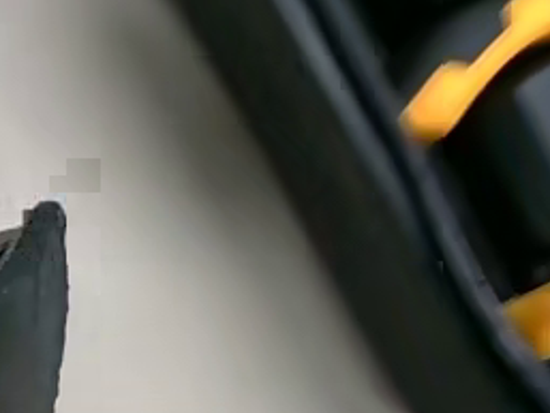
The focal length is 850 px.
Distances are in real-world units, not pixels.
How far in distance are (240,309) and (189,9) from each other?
0.138ft

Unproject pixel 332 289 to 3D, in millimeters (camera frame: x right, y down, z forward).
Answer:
(8, 12, 121)

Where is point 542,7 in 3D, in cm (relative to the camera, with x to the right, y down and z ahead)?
(4.0, -3.0, 12.4)

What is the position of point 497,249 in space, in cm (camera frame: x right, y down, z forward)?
(3.4, 0.7, 12.7)

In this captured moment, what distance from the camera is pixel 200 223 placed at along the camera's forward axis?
0.374 ft

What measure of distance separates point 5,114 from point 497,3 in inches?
2.76

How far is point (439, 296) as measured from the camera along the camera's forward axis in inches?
4.16

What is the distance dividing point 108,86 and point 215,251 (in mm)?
26

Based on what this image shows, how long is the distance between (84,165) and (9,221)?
0.038ft

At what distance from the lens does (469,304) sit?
4.13 inches

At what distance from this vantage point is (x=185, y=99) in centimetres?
11.6

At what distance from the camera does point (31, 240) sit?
87mm

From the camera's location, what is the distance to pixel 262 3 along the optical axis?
106 mm

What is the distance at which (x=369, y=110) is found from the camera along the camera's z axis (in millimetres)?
103

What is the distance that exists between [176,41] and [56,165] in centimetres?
2.4

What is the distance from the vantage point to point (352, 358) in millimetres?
121

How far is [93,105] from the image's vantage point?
0.111 m

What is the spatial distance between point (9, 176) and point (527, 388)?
7.1 cm
